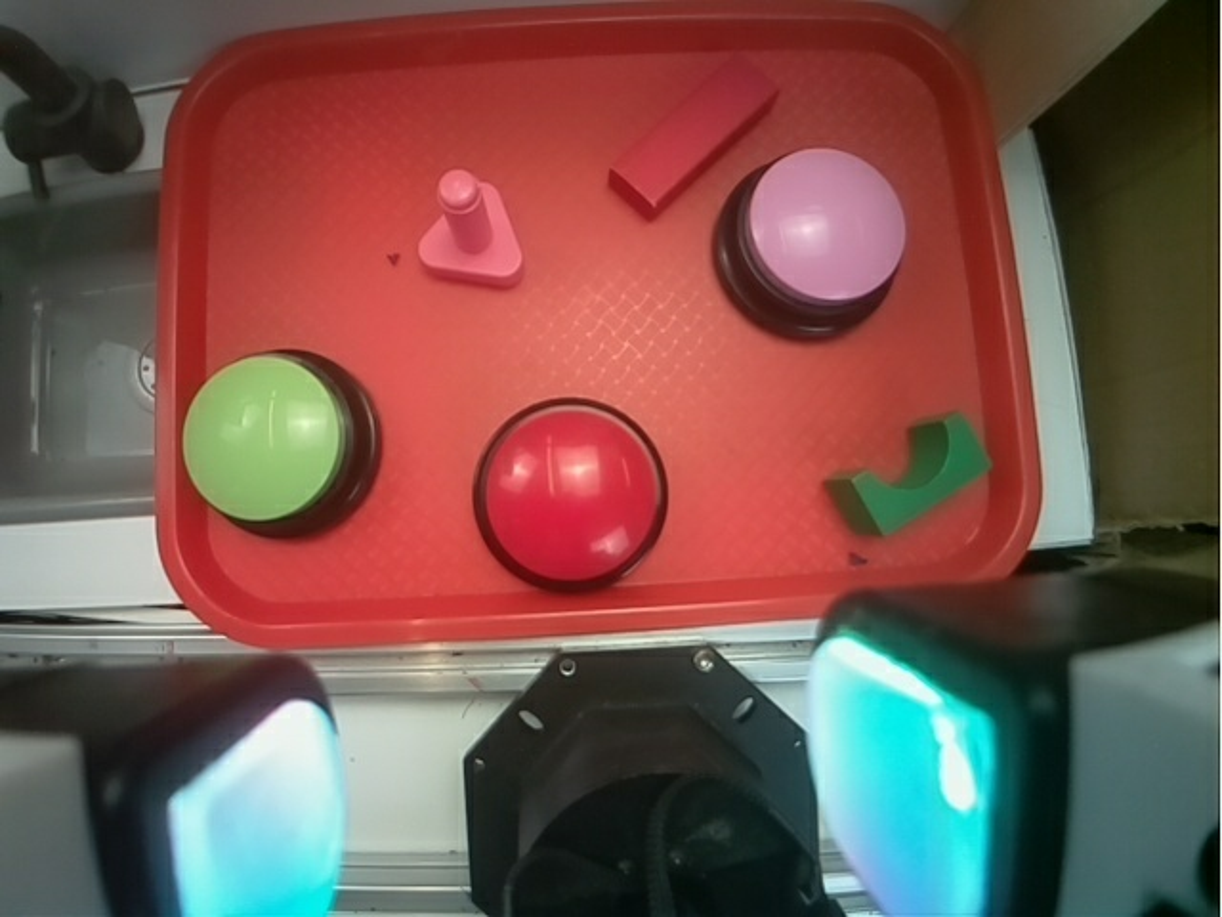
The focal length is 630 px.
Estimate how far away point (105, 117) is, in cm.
28.1
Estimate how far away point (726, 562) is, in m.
0.29
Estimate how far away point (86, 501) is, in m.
0.30
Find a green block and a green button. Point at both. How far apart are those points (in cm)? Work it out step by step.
Green block: pixel (911, 476), depth ≈ 28.7 cm
Green button: pixel (270, 436), depth ≈ 25.6 cm
Gap in the image plane ≈ 28.2 cm
Depth gap = 28.7 - 25.6 = 3.1 cm
Distance = √(gap in the image plane² + depth gap²) = √(28.2² + 3.1²) = 28.4 cm
